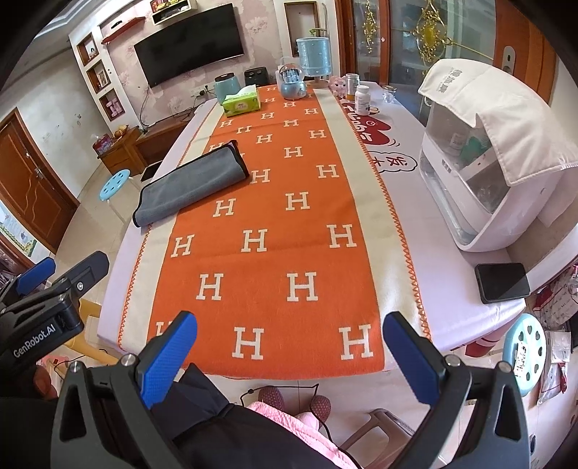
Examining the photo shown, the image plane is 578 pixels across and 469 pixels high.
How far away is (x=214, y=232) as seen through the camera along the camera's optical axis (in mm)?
412

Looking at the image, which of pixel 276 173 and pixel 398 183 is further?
pixel 276 173

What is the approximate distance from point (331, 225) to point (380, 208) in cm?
10.6

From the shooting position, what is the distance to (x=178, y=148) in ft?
2.127

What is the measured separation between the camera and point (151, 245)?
0.418 meters

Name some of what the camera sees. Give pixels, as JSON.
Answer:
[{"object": "black phone", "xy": [502, 283]}, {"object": "white appliance", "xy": [481, 162]}]

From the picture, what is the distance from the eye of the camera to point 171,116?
6.604 feet

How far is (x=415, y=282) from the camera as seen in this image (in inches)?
12.02

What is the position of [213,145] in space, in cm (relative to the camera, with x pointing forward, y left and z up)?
(60.6, 23.7, 32.0)

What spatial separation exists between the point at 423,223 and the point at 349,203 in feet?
0.494

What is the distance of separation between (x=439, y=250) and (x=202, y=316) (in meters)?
0.419

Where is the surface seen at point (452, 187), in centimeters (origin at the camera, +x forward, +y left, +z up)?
(28.7, -27.2, 10.2)

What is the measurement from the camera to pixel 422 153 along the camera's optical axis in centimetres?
39.1

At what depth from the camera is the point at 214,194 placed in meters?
0.471

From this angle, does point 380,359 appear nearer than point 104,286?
Yes

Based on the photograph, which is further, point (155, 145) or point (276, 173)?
point (155, 145)

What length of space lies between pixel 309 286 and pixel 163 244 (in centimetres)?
31.7

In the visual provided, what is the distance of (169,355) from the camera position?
0.077 meters
